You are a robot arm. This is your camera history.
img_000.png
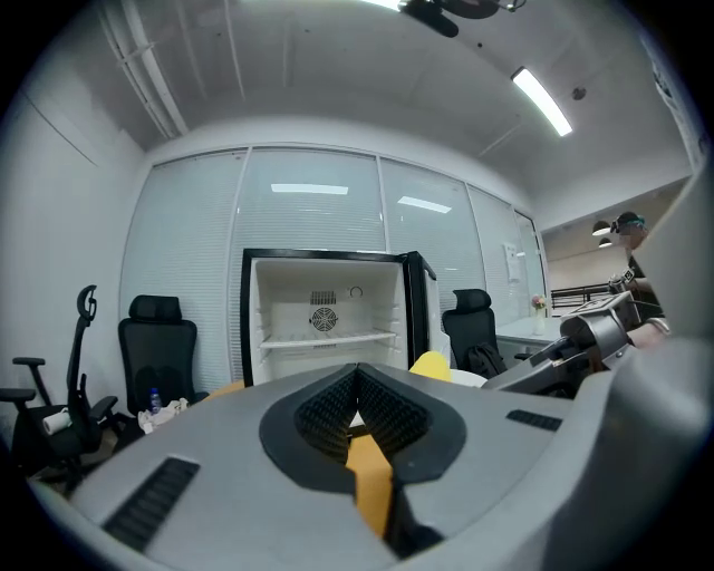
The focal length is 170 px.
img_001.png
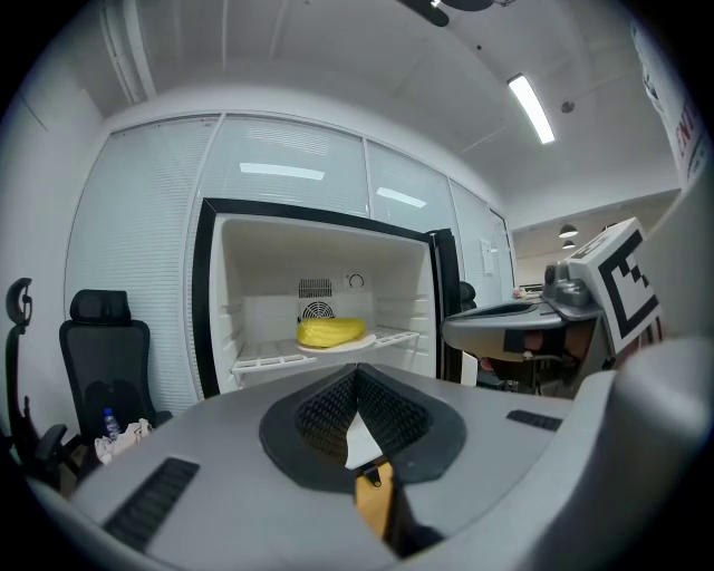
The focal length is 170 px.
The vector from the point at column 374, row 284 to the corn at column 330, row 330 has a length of 245 mm.
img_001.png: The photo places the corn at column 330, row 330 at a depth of 260 mm.
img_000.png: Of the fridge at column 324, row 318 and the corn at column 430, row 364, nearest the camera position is the corn.
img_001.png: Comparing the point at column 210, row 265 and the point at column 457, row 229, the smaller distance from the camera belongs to the point at column 210, row 265.
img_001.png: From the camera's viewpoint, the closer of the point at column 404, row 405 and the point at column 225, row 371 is the point at column 404, row 405.
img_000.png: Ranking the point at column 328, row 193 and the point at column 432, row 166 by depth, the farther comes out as the point at column 432, row 166.
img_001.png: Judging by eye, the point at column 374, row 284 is 477 mm from the camera.
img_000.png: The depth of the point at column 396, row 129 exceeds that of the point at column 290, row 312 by 939 mm.
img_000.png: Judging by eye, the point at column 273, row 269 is 374 mm from the camera.
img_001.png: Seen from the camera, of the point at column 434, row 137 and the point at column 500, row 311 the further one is the point at column 434, row 137.
